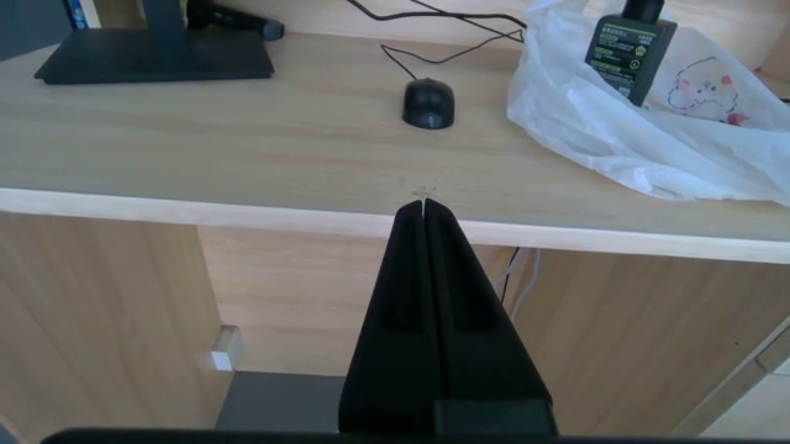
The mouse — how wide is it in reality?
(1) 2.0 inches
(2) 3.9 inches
(1) 2.0 inches
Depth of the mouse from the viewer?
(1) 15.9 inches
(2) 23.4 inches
(1) 15.9 inches
